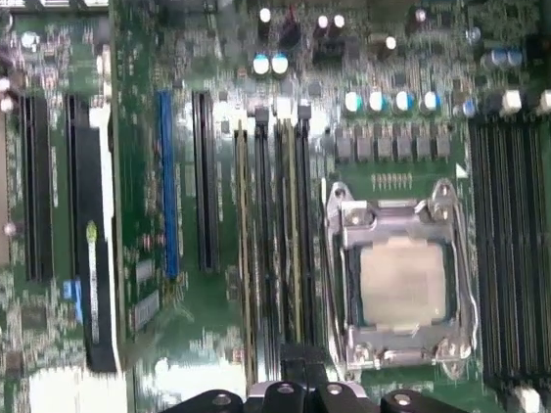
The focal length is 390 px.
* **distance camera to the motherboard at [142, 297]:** 0.140 m
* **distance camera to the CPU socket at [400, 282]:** 0.193 m
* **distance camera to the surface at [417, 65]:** 0.206 m
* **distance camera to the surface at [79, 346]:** 0.188 m
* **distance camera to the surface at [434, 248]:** 0.196 m
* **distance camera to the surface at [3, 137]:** 0.187 m
